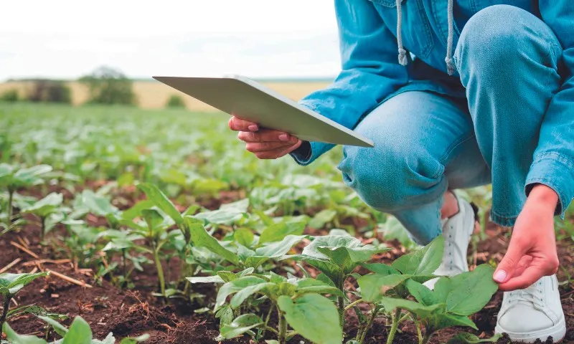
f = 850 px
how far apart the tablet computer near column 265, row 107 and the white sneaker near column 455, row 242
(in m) 0.387 m
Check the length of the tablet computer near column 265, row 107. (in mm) 233 mm
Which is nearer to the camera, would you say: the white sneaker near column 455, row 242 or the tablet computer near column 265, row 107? the tablet computer
